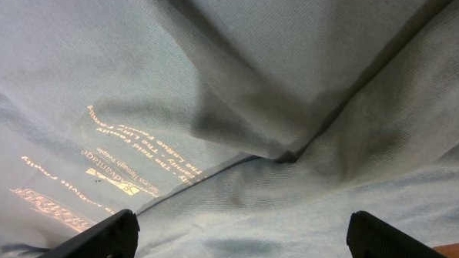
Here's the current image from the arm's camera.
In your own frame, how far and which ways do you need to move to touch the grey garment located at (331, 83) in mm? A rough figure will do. right 38 mm, then up 46 mm, then forward 34 mm
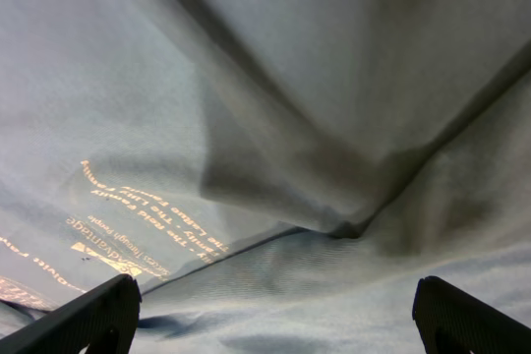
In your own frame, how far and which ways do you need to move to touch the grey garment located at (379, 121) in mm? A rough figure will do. right 34 mm, then up 43 mm, then forward 34 mm
